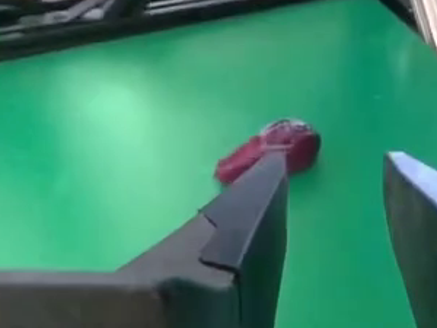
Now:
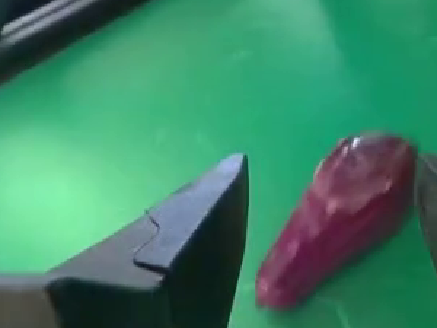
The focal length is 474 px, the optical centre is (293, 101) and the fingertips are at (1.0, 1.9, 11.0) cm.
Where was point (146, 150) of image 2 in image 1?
[198, 109]
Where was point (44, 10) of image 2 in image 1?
[179, 0]
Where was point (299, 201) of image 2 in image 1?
[247, 141]
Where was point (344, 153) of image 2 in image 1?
[282, 124]
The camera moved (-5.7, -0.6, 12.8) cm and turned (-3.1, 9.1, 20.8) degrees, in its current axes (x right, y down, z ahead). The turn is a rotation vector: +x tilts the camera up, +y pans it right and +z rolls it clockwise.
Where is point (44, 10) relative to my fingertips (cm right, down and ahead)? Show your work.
Match in image 1: (179, 0)
Lens distortion: small, but the shift is too small to rely on once the turn is undone
Depth ~ 24.7 cm
Right of the camera = (x - centre x) * depth / focal length = (44 - 293) * 24.7 / 474 = -13.0 cm
Down from the camera = (y - centre y) * depth / focal length = (10 - 101) * 24.7 / 474 = -4.7 cm
From the fingertips = (right, down, depth) - fingertips = (-13.0, -4.7, 24.7) - (1.0, 1.9, 11.0) = (-14.0, -6.6, 13.7) cm
If I closed now, would that point be between the fingertips? no
